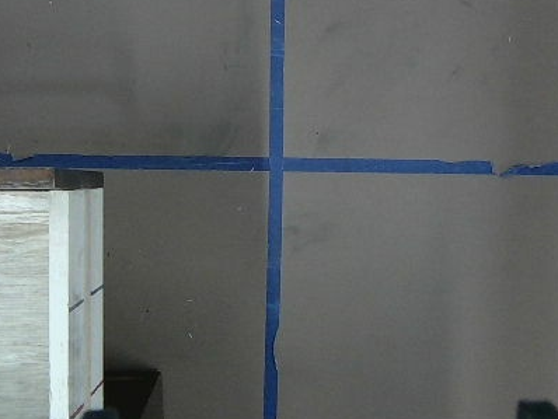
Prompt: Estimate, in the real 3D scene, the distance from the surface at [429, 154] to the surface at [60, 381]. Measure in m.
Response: I get 0.285 m.

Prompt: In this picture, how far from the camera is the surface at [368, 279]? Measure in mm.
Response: I'd estimate 471 mm.

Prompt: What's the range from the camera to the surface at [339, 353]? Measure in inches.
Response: The surface at [339, 353] sits about 18.8 in away.

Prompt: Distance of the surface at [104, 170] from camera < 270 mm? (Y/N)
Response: N

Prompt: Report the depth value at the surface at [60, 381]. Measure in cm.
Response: About 30.1 cm.

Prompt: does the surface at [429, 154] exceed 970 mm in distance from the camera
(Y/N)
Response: N

